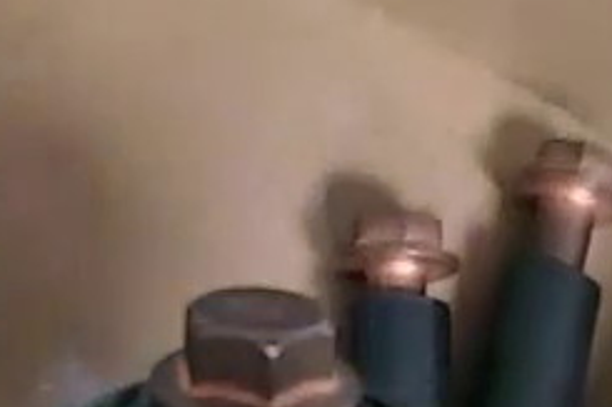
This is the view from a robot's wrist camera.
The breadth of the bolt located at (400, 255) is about 0.019 m.
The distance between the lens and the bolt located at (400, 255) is 0.198 m.
